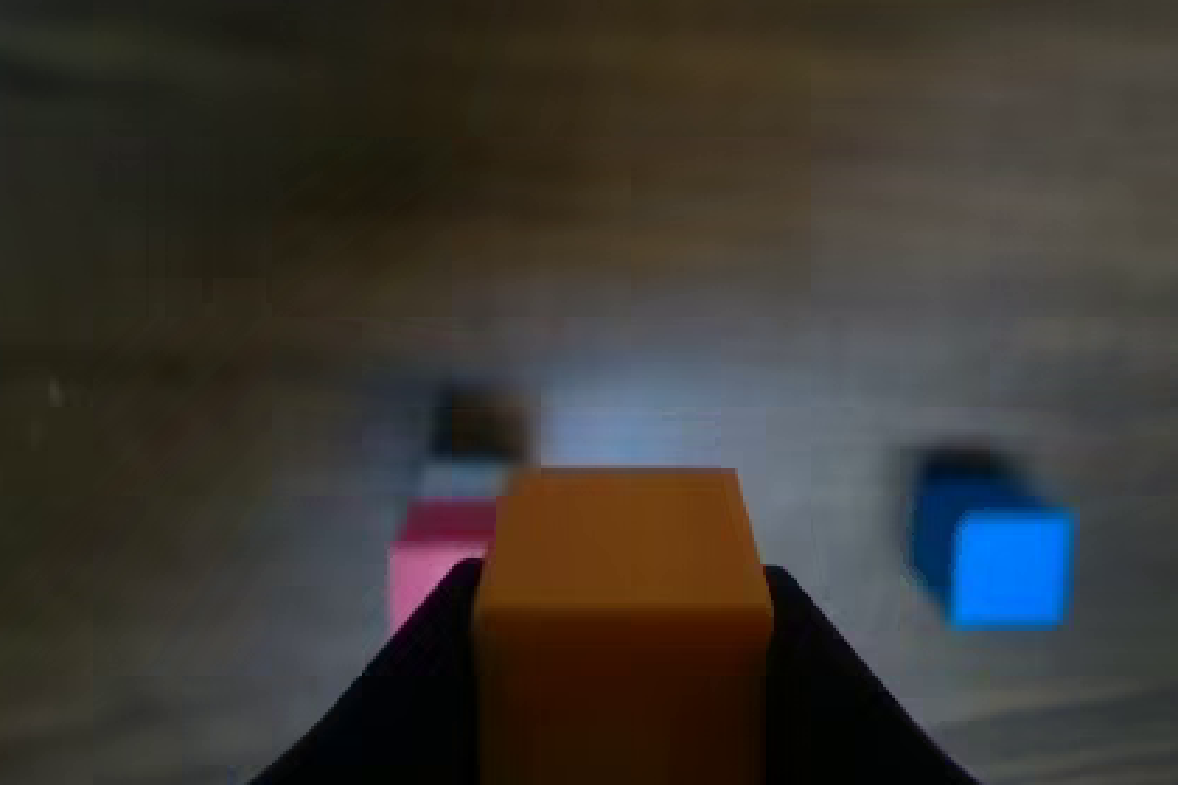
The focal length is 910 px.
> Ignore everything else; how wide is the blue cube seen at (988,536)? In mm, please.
35
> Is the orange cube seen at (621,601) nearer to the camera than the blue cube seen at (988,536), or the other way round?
orange cube
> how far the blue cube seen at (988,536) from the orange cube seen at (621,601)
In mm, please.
147
